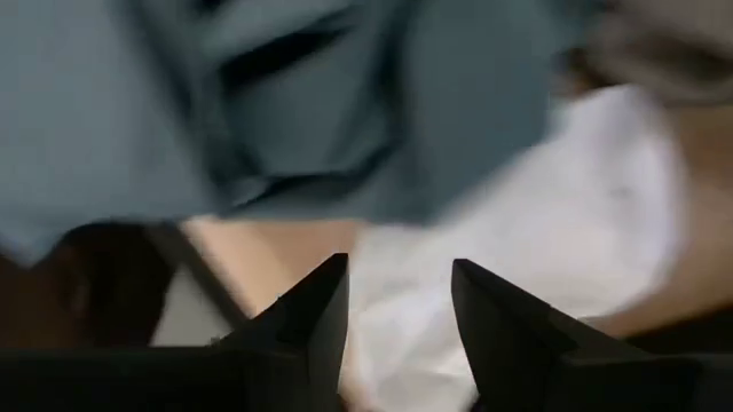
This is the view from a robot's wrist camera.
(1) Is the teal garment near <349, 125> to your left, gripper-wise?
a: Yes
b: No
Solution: a
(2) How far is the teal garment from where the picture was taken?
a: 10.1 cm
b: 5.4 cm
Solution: a
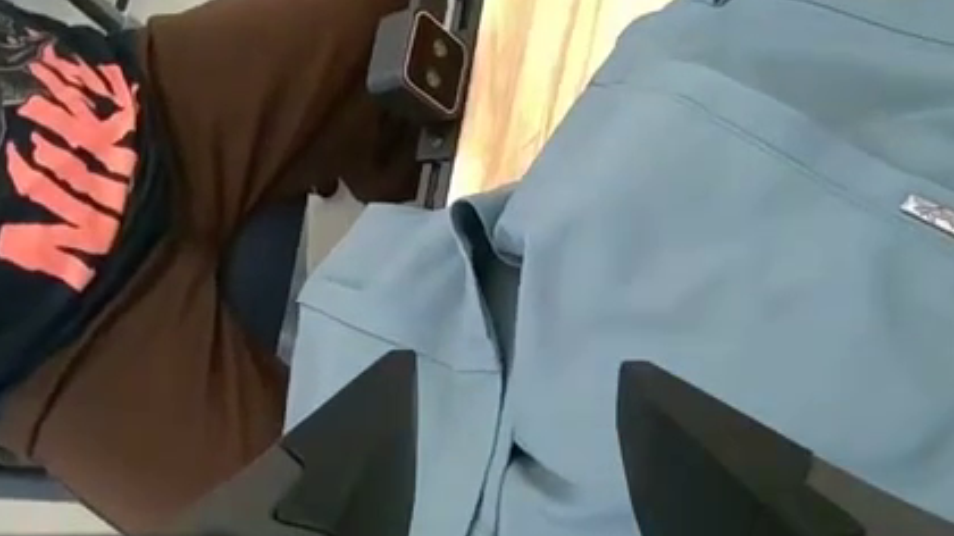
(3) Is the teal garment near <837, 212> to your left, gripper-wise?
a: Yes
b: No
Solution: b
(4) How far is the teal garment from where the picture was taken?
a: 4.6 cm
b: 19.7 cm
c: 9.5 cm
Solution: b
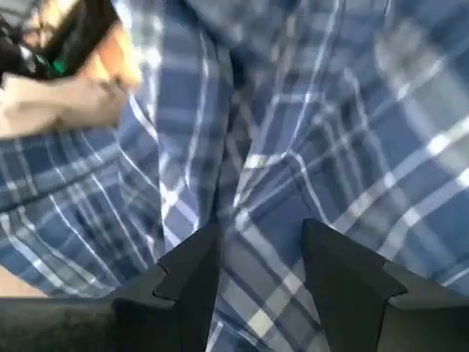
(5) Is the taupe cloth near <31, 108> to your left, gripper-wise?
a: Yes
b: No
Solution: a
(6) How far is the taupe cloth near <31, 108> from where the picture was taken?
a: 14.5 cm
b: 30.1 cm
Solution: b
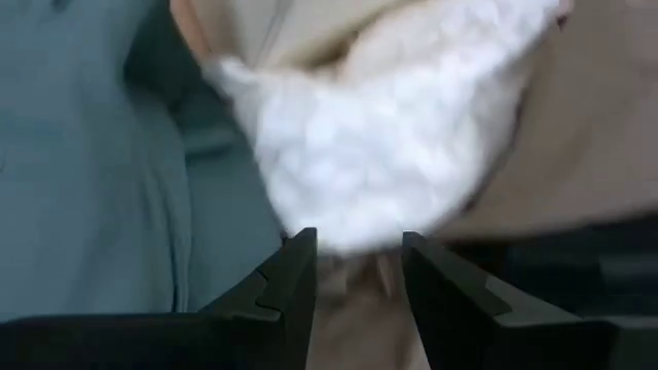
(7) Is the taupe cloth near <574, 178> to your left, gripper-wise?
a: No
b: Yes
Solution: a
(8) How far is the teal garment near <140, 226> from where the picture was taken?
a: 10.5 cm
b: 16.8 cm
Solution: a
